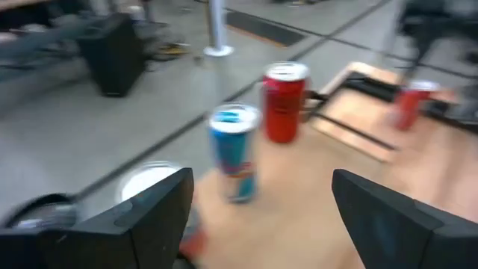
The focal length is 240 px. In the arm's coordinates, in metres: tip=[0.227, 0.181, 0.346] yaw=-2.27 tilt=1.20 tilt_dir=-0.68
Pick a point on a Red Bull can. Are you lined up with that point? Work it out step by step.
Red Bull can: pixel (234, 119)
Spot straight below the gripper: below the picture
Error right in the picture: about -0.020 m
Error up in the picture: about 0.131 m
Picture right, in the arm's axes = (cos(yaw), sin(yaw)) = (cos(-2.27), sin(-2.27)) = (-0.644, -0.765)
Picture up, in the arm's axes = (-sin(yaw), cos(yaw)) = (0.765, -0.644)
Move = error right * picture right + error up * picture up = -0.020 * (-0.644, -0.765) + 0.131 * (0.765, -0.644) = (0.113, -0.069) m
Target = tip + move = (0.227, 0.181) + (0.113, -0.069) = (0.340, 0.112) m
Distance to move = sqrt(0.113^2 + (-0.069)^2) = 0.132 m
Lined up (within 0.02 m)? 0.132 >= 0.02, so no
